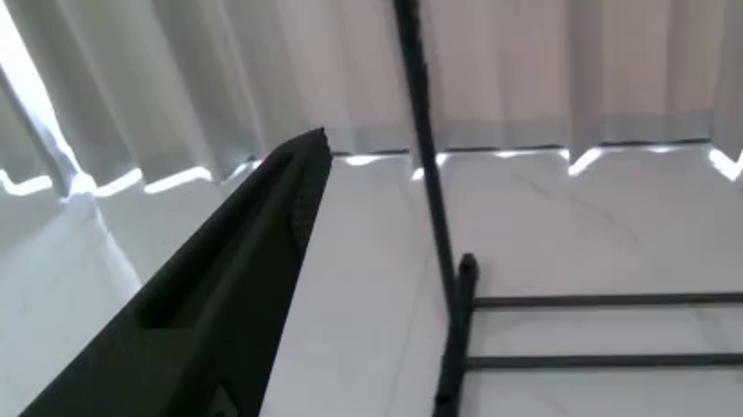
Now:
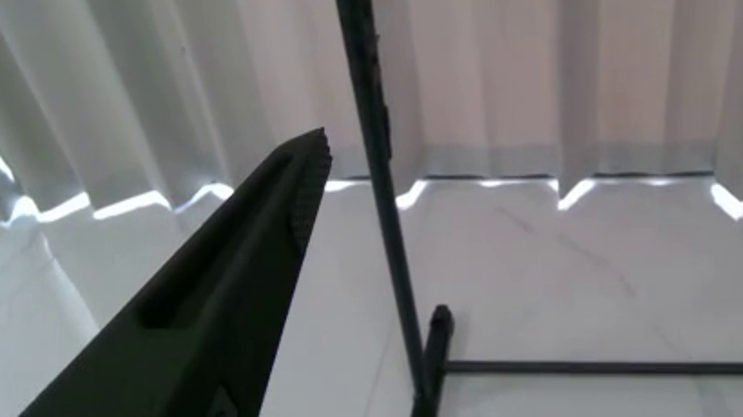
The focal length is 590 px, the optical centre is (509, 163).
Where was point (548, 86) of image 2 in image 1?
[557, 62]
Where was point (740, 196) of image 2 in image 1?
[735, 159]
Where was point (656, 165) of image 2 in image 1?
[658, 134]
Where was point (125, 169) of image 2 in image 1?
[174, 146]
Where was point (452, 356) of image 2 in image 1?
[479, 294]
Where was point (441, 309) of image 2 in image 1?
[468, 257]
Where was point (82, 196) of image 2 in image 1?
[135, 172]
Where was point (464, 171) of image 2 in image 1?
[482, 143]
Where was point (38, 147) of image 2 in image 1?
[96, 128]
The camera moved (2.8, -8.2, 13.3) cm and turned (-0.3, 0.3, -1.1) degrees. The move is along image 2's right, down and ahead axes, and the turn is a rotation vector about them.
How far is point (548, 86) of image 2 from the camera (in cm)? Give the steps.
Match in image 1: (557, 62)
Lens distortion: small
Corrected for the turn = (557, 62) rotated by (0.3, -0.3, 1.1) degrees = (556, 60)
Shift in y = 60 − 86 = -26 px
Pixels from centre = 60 − 163 = -103 px
Depth = (focal length × move down − pixels from centre × move ahead) ÷ shift = (590 × (-8.2) − (-103) × 13.3) ÷ (-26) = (-4838 − (-1369.9)) ÷ (-26) = -3468.1 ÷ (-26) = 133.4 cm
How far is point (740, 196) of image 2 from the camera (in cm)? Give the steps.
Match in image 1: (735, 159)
Lens distortion: small
Corrected for the turn = (735, 159) rotated by (0.3, -0.3, 1.1) degrees = (732, 160)
Shift in y = 160 − 196 = -36 px
Pixels from centre = 160 − 163 = -3 px
Depth = (focal length × move down − pixels from centre × move ahead) ÷ shift = (590 × (-8.2) − (-3) × 13.3) ÷ (-36) = (-4838 − (-39.9)) ÷ (-36) = -4798.1 ÷ (-36) = 133.3 cm
